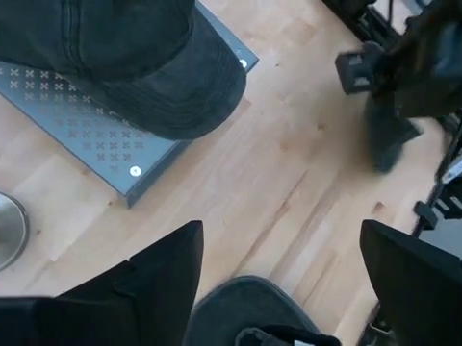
For alignment with the platform at x=86, y=135, would you move the gripper left or right?
Left
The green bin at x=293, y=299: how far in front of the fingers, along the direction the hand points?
I don't see the green bin anywhere in the frame.
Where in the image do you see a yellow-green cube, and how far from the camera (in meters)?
I don't see the yellow-green cube anywhere in the frame.
